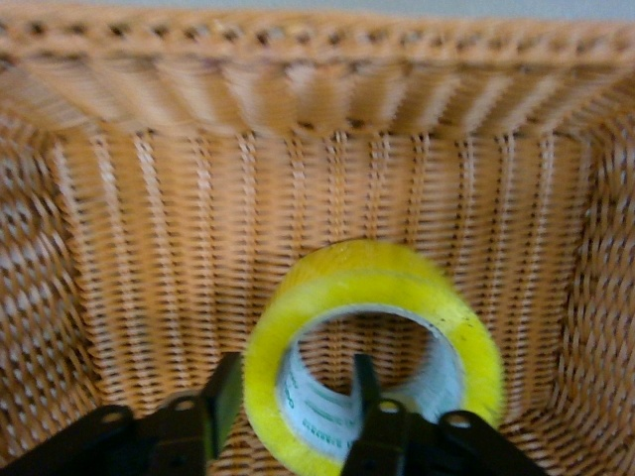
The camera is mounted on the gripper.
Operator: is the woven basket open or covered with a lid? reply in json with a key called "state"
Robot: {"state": "open"}
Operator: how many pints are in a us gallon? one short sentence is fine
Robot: there are 8 pints in a us gallon.
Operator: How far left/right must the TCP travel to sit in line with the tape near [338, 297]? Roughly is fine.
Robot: right: 18 mm
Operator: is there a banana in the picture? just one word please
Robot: no
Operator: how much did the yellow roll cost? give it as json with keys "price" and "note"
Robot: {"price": null, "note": "can't tell the price from a photo"}
